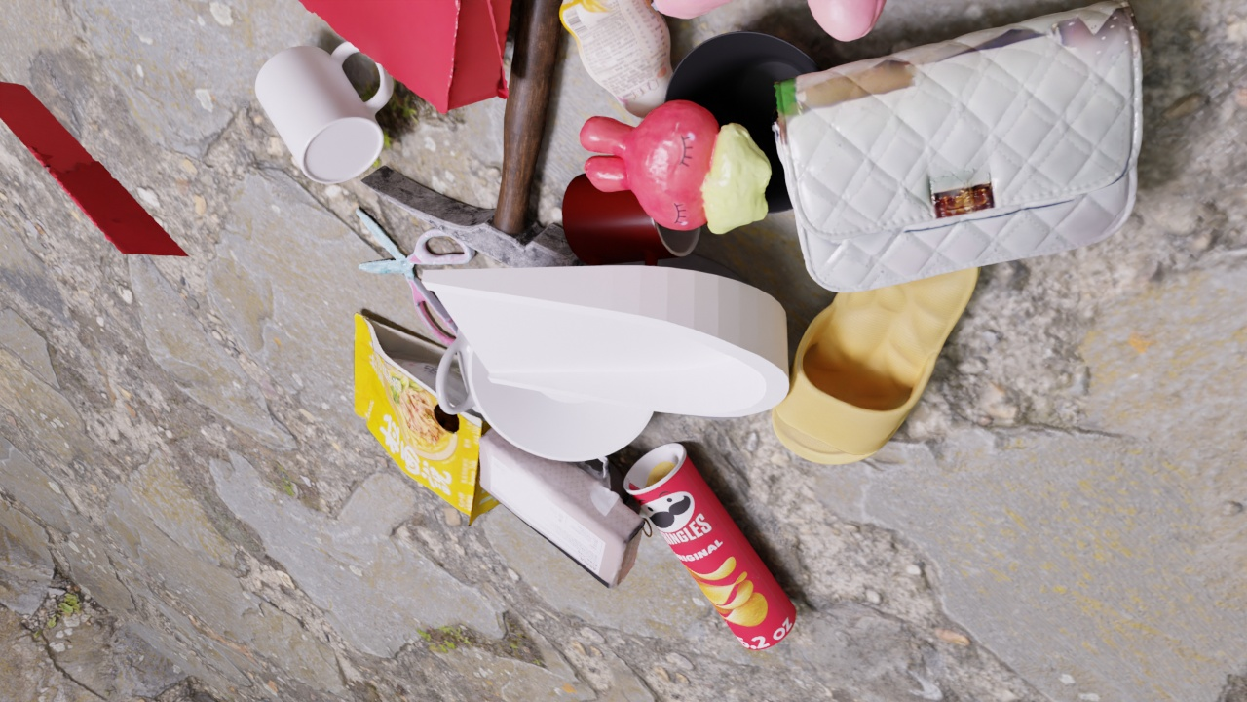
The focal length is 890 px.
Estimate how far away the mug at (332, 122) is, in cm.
75.7
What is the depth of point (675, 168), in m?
0.574
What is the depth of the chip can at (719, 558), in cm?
88.8
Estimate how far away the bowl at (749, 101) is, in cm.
59.9
